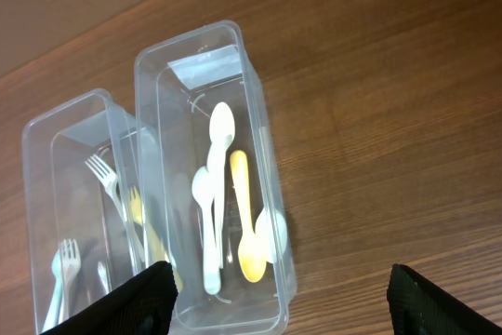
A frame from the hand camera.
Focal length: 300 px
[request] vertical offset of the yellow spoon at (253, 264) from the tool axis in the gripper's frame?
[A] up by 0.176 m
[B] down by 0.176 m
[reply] B
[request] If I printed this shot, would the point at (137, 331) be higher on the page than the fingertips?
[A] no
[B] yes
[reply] A
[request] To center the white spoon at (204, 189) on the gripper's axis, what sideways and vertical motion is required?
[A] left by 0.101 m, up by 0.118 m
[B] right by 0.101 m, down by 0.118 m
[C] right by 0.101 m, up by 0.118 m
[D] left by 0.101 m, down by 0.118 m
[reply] D
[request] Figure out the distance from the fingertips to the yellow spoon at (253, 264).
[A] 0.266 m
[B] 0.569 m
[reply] A
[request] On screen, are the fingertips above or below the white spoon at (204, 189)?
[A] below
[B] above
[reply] A
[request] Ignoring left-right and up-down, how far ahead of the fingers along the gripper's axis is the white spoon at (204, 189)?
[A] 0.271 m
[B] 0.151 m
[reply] A
